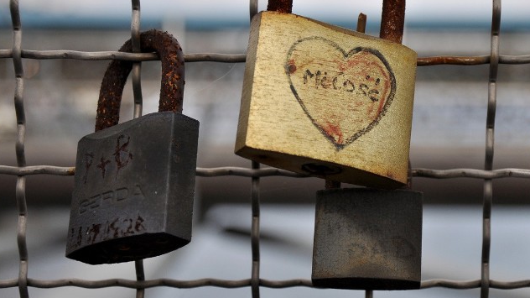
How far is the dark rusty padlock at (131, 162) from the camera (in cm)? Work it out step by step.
Edges: (153, 29), (125, 262)
Real size ≈ 6.7 cm
Size in pixels = √((153 − 125)² + (262 − 29)²) = 235 px
Focal length ≈ 1310 px
Distance = focal length × real size / size in pixels = 1310 × 6.7 / 235 = 37.3 cm
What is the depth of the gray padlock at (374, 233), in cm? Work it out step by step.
Edges: (313, 241), (421, 240)
Real size ≈ 3.3 cm
Size in pixels = √((421 − 313)² + (241 − 240)²) = 108 px
Distance = focal length × real size / size in pixels = 1310 × 3.3 / 108 = 40.0 cm
